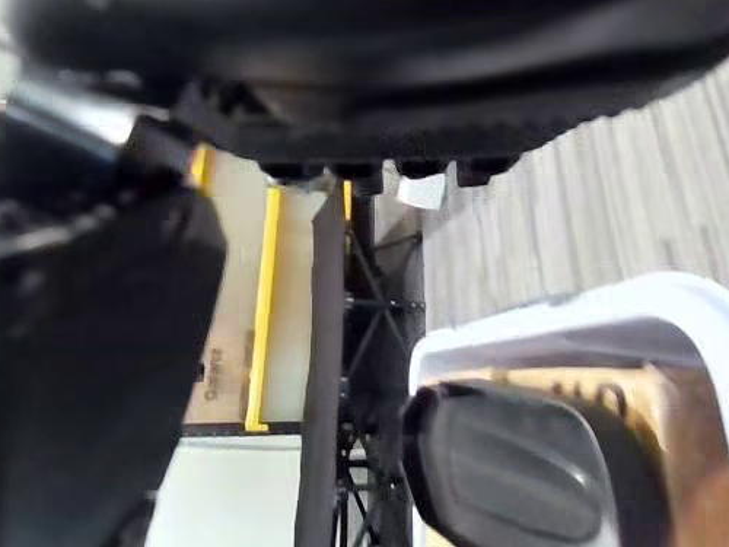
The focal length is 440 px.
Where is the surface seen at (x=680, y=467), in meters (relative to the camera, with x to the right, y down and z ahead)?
(0.163, 0.100, 0.239)

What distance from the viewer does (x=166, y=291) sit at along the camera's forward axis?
0.198 feet

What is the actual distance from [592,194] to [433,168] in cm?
103.3

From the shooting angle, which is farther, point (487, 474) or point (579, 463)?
point (487, 474)

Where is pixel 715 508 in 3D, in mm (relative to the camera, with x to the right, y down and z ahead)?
(173, 116, 229)

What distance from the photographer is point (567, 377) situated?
0.310 metres

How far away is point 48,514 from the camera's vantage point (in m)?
0.055

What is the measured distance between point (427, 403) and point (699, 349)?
0.245 m

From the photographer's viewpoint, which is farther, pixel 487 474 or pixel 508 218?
pixel 508 218

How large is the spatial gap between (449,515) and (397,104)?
1.325 feet

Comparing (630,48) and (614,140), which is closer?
(630,48)

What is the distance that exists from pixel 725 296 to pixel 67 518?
10.95 inches

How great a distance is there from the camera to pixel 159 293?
0.060 m

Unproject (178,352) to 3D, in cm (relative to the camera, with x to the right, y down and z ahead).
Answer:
(-2.8, 1.2, 6.5)

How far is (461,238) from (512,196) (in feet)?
0.918

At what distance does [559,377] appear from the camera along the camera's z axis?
319mm

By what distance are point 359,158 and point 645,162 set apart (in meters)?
0.995

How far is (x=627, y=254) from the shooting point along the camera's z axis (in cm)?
90.3

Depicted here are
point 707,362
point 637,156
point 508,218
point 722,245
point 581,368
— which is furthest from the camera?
point 508,218

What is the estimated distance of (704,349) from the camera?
23.2 centimetres

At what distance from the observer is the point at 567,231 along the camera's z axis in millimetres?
1055

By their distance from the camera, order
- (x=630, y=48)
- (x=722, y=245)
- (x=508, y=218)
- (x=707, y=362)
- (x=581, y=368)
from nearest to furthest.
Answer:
(x=630, y=48) → (x=707, y=362) → (x=581, y=368) → (x=722, y=245) → (x=508, y=218)

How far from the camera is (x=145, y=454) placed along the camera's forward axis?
65 millimetres
